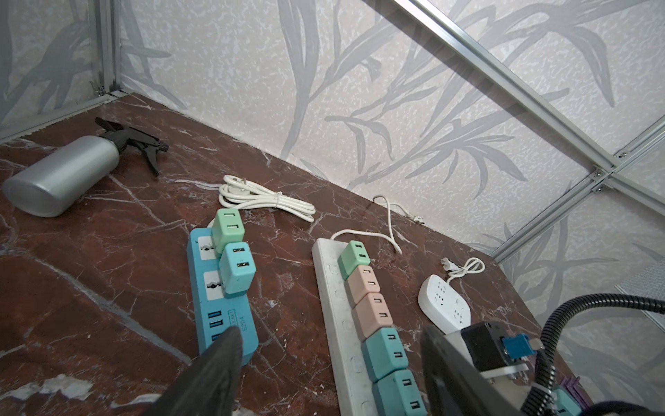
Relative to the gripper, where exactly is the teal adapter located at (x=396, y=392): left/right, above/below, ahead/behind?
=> 6.8 cm right / 17.7 cm down / 7.2 cm forward
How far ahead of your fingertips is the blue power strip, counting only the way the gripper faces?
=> ~11.6 cm
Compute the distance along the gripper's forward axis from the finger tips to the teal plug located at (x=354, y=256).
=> ~21.9 cm
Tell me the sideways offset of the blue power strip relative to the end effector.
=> 11.7 cm left
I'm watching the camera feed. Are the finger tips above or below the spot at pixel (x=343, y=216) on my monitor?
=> below
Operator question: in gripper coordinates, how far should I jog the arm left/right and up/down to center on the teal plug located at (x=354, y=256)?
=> 3.8 cm right / 13.0 cm down
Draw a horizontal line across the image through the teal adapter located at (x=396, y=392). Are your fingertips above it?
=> yes
